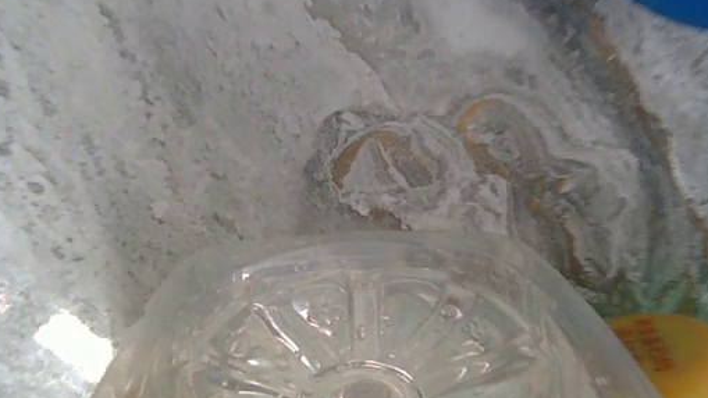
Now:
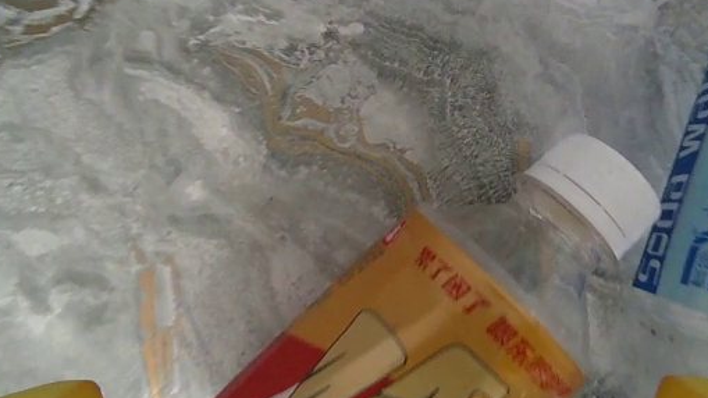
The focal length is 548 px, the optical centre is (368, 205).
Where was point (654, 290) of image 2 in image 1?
moved
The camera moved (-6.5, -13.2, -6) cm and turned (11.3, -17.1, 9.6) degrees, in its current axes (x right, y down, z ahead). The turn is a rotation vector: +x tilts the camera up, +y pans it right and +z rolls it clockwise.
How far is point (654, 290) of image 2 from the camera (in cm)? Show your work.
In image 1: it moved, so can't triangulate
Depth by eye ≈ 13.8 cm
